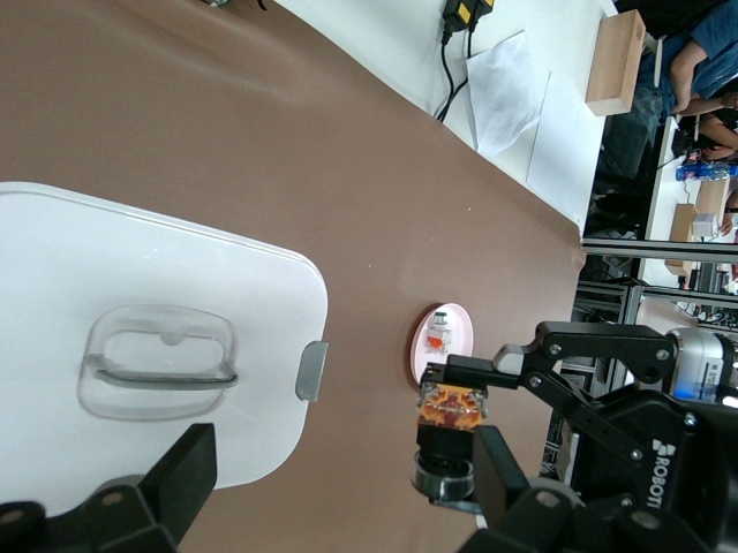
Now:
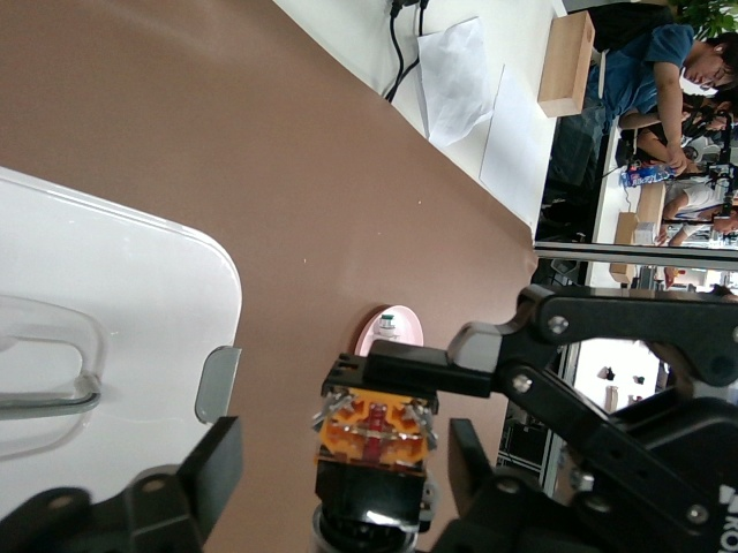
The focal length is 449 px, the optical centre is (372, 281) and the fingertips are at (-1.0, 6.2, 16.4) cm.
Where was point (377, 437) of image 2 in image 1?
[453, 411]
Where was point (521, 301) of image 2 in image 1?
[537, 331]
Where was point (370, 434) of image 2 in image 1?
[449, 410]
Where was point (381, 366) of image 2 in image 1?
[454, 371]
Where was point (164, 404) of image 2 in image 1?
[275, 384]
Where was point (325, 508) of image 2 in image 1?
[422, 451]
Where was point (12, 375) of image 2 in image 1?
[182, 360]
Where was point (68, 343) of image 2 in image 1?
[214, 339]
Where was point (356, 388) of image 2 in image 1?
[440, 384]
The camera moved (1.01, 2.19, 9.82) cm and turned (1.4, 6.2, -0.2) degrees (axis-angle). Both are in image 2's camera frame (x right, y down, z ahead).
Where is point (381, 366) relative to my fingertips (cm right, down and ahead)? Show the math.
Same point in image 1: (454, 371)
Lens distortion: small, but the shift is too small to rely on once the turn is undone
Depth by eye ≈ 14.9 cm
Right of the camera = (x - centre x) × depth / focal length = (381 - 372) × 14.9 / 449 = 0.3 cm
Down from the camera = (y - centre y) × depth / focal length = (366 - 281) × 14.9 / 449 = 2.8 cm
From the fingertips = (right, down, depth) - fingertips = (0.3, 2.8, 14.9) - (-1.0, 6.2, 16.4) = (1.3, -3.4, -1.5) cm
Between the fingers? no
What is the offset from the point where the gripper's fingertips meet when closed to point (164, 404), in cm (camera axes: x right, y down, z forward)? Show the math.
Same point in image 1: (275, 384)
Lens distortion: small
With the camera's turn undone = (275, 384) rotated by (-1.4, -6.2, 0.2) degrees = (222, 398)
Shift in x = 222 - 164 = 58 px
Pixels from centre = 222 - 372 = -150 px
Depth = (focal length × move right - pixels from centre × move ahead) / shift = (449 × 1.01 - (-150) × 9.82) / 58 = (453.49 - (-1473)) / 58 = 1926.49 / 58 = 33.2 cm
Right of the camera ≈ -15.5 cm
Down from the camera ≈ 9.2 cm
From the fingertips = (right, down, depth) - fingertips = (-15.5, 9.2, 33.2) - (-1.0, 6.2, 16.4) = (-14.5, 3.0, 16.8) cm
Between the fingers? no
